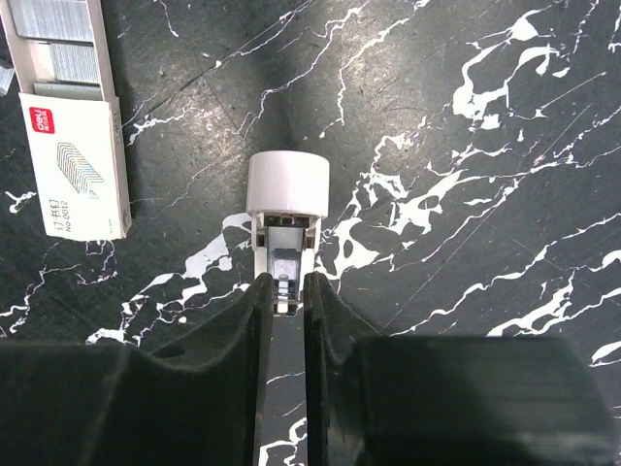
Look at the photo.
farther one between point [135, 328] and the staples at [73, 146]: point [135, 328]
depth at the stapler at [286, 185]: 0.096 meters
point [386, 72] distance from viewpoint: 0.146 meters
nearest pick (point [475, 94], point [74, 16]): point [74, 16]
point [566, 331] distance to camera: 0.217 meters
